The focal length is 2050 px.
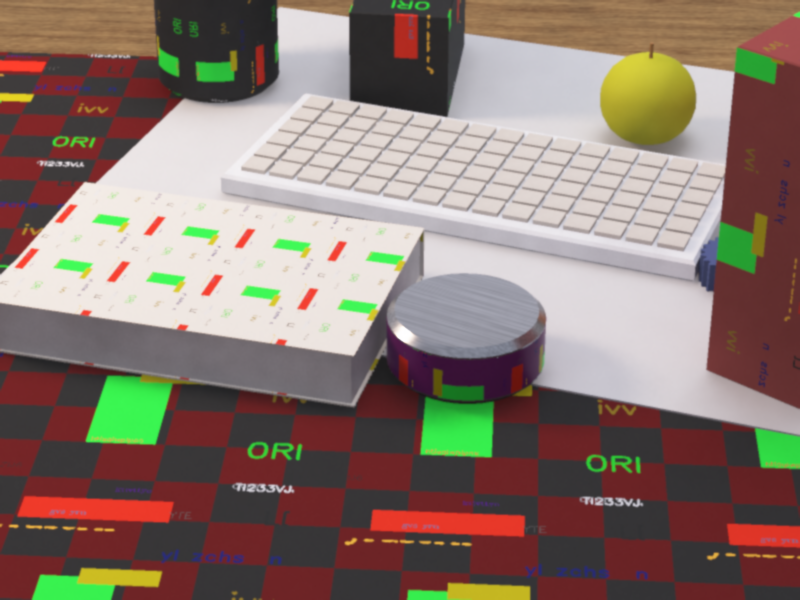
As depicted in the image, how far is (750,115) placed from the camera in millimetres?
1017

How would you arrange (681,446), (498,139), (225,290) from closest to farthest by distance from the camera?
(681,446)
(225,290)
(498,139)

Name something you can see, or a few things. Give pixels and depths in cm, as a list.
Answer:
- can [466,338]: 106.3 cm
- box [406,53]: 134.8 cm

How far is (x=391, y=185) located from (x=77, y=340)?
243 millimetres

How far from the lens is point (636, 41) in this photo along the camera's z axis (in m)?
3.06

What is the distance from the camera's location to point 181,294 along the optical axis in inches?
43.57

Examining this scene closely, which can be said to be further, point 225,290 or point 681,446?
point 225,290

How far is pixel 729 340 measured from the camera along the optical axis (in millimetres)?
1083

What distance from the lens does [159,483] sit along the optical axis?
1.01 meters

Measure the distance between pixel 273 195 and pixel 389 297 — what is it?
6.66 inches

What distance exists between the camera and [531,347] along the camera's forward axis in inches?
42.12

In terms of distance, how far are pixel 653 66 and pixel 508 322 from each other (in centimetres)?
30.0

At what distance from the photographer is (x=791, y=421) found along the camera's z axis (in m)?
1.06

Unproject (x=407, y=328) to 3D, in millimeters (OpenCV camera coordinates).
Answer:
(4, 15, 1072)

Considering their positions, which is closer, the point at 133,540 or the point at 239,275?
the point at 133,540

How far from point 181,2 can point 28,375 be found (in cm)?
35.1

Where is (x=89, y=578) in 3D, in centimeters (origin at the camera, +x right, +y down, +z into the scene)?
(-14.4, 12.9, 94.9)

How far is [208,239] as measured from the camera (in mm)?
1160
